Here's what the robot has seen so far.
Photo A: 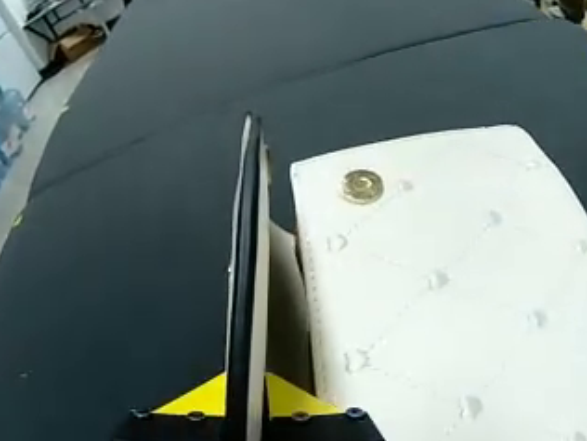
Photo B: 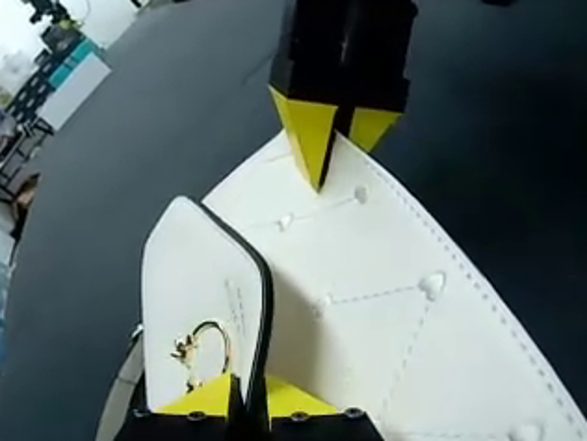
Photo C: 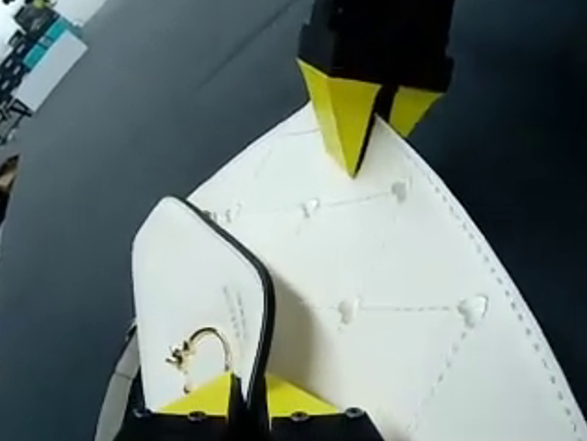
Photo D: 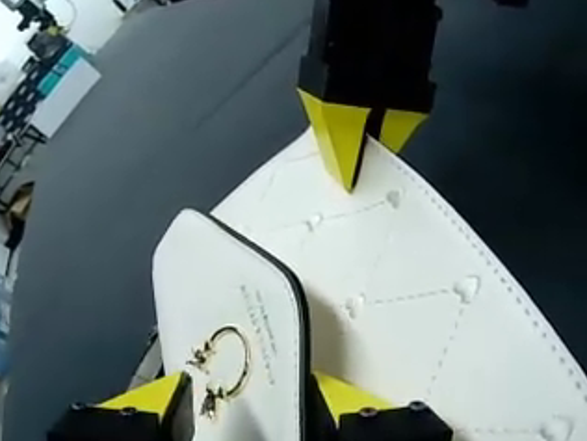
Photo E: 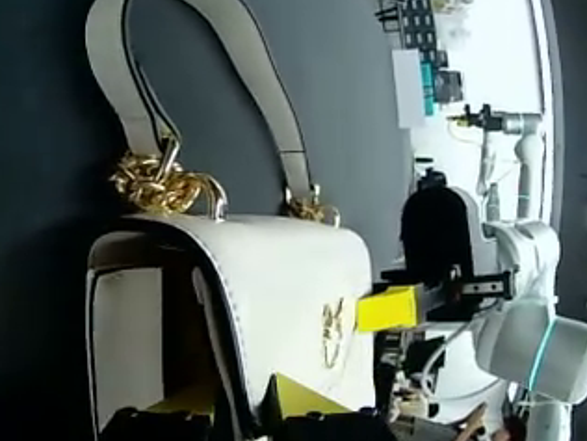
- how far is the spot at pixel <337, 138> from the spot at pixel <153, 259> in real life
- Around 35.8 cm.
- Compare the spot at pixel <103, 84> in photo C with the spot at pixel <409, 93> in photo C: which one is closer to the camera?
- It looks like the spot at pixel <409, 93> in photo C is nearer.
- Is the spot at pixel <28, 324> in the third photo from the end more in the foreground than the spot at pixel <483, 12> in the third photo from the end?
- no
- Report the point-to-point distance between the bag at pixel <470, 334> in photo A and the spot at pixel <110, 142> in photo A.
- Approximately 41.7 cm.
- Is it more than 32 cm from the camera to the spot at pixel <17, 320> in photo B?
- yes
